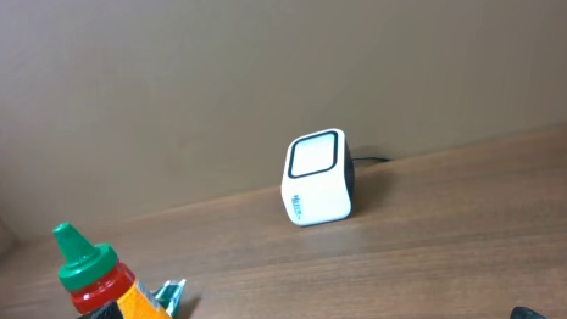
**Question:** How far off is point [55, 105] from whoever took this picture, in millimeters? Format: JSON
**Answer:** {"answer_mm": 785}

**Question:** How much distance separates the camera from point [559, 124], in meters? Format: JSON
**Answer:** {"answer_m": 0.523}

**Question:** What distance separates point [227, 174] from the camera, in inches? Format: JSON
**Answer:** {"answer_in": 28.9}

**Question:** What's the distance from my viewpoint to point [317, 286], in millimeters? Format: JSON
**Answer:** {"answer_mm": 411}

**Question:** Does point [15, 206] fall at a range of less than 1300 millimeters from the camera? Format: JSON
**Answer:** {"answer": true}

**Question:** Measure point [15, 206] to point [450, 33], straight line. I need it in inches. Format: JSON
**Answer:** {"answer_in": 38.9}

